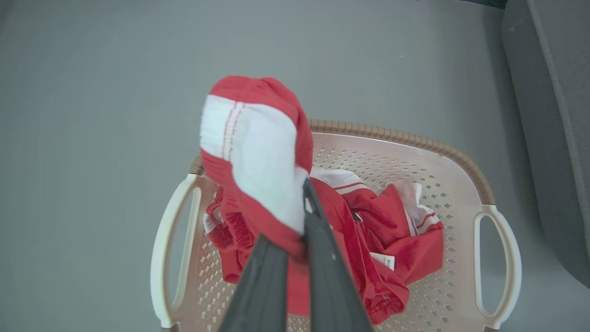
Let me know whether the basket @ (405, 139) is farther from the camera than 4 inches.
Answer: yes
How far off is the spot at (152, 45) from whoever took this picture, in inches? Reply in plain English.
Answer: 14.6 inches or so.
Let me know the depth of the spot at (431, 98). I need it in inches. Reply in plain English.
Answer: Its depth is about 16.9 inches.
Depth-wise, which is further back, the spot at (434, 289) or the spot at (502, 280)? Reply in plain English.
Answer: The spot at (502, 280) is the farther one.
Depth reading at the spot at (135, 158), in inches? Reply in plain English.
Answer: Approximately 13.6 inches.
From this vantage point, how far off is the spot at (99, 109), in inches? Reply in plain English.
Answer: Its depth is about 13.7 inches.
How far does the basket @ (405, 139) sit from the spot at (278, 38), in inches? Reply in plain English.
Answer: Around 12.0 inches.
